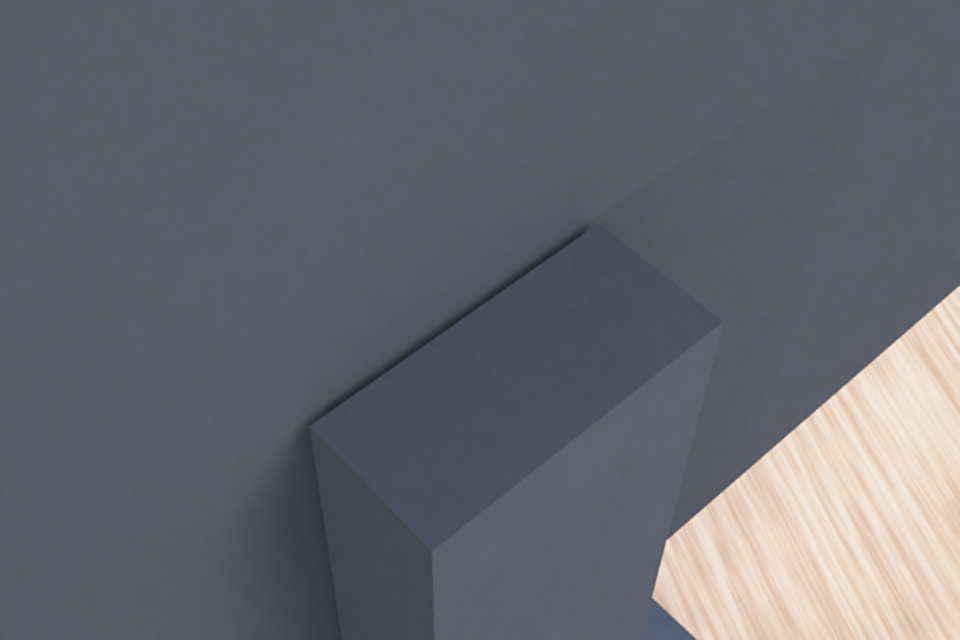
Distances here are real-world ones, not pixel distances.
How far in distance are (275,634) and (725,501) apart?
1.004ft

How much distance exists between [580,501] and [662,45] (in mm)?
66

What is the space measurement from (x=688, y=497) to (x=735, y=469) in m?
0.02

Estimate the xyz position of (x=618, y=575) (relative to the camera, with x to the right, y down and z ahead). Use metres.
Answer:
(0.024, 0.045, 0.235)

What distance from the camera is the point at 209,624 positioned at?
0.650ft

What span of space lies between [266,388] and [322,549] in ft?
0.16

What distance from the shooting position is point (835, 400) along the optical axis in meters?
0.52

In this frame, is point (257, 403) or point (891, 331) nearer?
point (257, 403)

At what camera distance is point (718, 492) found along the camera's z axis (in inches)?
13.89

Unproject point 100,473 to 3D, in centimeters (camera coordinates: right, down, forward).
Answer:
(-4.4, 1.8, 15.6)

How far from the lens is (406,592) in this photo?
0.614ft

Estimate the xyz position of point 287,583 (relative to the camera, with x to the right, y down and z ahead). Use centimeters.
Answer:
(-3.0, 4.1, 20.8)

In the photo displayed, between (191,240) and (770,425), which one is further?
(770,425)

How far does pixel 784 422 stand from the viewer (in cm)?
35.6

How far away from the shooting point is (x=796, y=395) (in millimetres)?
348

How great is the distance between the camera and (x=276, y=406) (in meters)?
0.17

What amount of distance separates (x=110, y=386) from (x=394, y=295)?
4.3cm

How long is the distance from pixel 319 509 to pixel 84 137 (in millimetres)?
90

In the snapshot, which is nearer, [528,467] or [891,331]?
[528,467]

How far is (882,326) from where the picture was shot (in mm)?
366

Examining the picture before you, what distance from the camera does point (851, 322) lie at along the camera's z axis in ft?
1.12

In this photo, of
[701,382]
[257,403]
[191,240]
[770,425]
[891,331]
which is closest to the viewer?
[191,240]

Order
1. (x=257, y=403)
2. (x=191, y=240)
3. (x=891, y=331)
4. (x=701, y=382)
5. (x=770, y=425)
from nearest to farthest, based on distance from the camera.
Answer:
(x=191, y=240) < (x=257, y=403) < (x=701, y=382) < (x=770, y=425) < (x=891, y=331)
